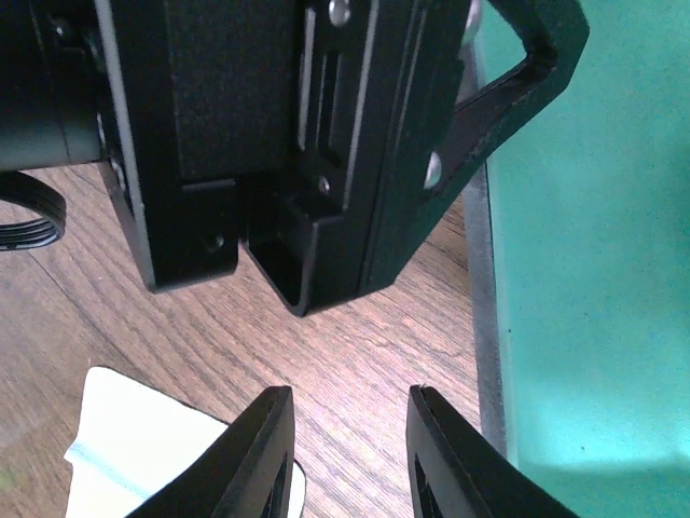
the spot at (21, 387) depth = 24.5 cm
Euclidean distance the spot at (64, 302) to the spot at (361, 444) = 18.0 cm
distance from camera to the spot at (64, 302) = 22.8 cm
nearer item, the spot at (472, 377) vs the spot at (312, 390) = the spot at (472, 377)
Euclidean distance the spot at (470, 111) to the spot at (312, 390) = 12.3 cm
more remote of the spot at (361, 444) and the spot at (470, 111) = the spot at (361, 444)
Distance (the spot at (472, 377), the spot at (21, 387)) = 25.7 cm
